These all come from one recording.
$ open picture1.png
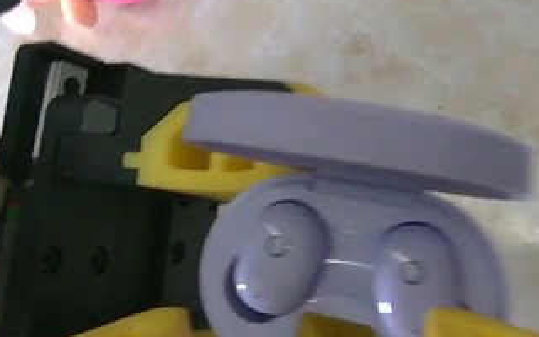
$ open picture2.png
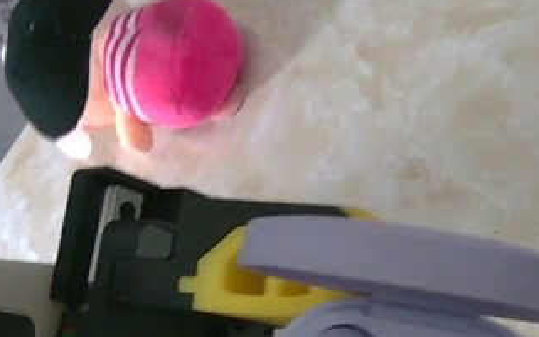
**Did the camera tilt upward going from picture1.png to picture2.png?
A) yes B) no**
A) yes

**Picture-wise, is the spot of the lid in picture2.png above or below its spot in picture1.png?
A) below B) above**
A) below

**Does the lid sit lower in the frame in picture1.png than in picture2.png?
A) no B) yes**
A) no

